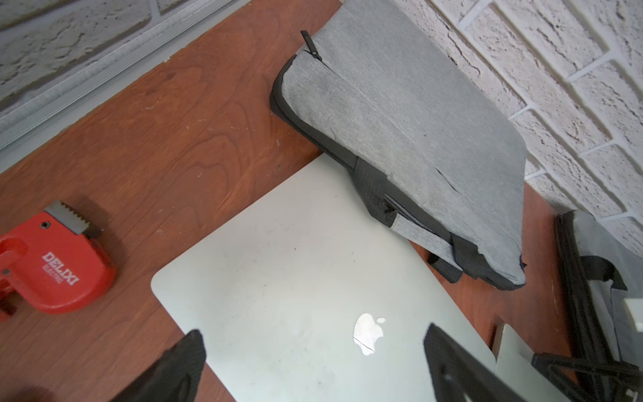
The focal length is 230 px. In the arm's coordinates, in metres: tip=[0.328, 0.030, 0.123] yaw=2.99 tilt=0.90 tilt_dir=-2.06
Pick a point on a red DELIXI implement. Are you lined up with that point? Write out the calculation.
Red DELIXI implement: pixel (53, 275)
Going straight down, the gripper lands at: (268, 315)
Offset right in the image ≈ -0.136 m
Offset up in the image ≈ 0.025 m
Image right, in the arm's axes = (cos(yaw), sin(yaw)) = (cos(2.99), sin(2.99)) = (-0.989, 0.151)
Image up, in the arm's axes = (-sin(yaw), cos(yaw)) = (-0.151, -0.989)
Move = offset right × image right + offset up × image up = -0.136 × (-0.989, 0.151) + 0.025 × (-0.151, -0.989) = (0.131, -0.045) m
New position = tip + move = (0.328, 0.030) + (0.131, -0.045) = (0.459, -0.015) m
Distance to move = √(0.131² + (-0.045)²) = 0.139 m
Lined up (within 0.02 m)? 0.139 ≥ 0.02, so no
